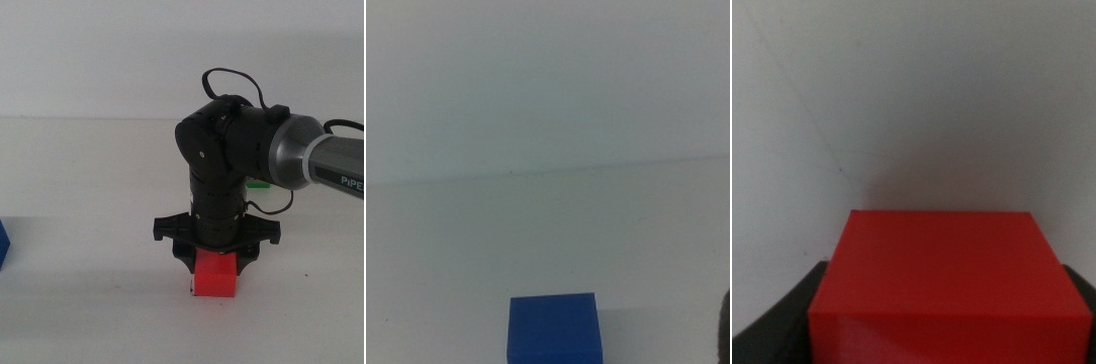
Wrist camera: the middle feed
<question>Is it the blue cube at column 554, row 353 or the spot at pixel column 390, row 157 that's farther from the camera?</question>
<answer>The spot at pixel column 390, row 157.</answer>
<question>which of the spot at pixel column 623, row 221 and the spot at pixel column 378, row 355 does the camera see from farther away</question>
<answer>The spot at pixel column 623, row 221.</answer>
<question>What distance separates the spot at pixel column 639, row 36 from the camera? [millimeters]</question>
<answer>About 574mm.</answer>
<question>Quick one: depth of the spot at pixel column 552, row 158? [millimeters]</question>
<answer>About 628mm.</answer>
